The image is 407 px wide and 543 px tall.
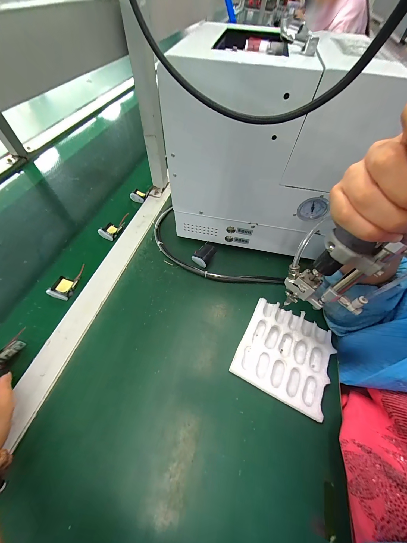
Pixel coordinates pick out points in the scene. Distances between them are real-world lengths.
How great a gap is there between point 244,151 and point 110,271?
31.1cm

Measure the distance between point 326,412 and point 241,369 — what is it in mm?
126

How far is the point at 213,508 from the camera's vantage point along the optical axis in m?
0.231

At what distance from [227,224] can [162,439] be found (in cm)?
34.0

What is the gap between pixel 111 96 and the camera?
967 mm

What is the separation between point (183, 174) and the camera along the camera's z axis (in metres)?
0.305

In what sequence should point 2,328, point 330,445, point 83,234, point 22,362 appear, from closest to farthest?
point 330,445, point 22,362, point 2,328, point 83,234

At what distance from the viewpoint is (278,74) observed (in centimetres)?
19.3

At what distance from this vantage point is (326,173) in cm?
26.7

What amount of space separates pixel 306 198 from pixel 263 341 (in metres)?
0.229

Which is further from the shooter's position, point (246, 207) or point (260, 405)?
point (246, 207)

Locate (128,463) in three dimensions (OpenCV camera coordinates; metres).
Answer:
(-0.091, 0.234, 0.244)

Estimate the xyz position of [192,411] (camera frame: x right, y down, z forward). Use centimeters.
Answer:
(-1.5, 19.3, 27.6)

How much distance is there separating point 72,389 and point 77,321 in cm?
10.2

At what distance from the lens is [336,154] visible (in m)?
0.247

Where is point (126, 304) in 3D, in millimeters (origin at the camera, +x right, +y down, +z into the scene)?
(-137, 59, 356)

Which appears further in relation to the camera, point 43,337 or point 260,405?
point 43,337

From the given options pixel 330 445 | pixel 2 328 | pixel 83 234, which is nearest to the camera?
pixel 330 445

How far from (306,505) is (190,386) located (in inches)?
7.11

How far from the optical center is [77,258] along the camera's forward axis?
416 millimetres

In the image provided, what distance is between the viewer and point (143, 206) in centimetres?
49.6

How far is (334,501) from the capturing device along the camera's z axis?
234mm

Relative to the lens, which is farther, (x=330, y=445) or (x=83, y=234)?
(x=83, y=234)
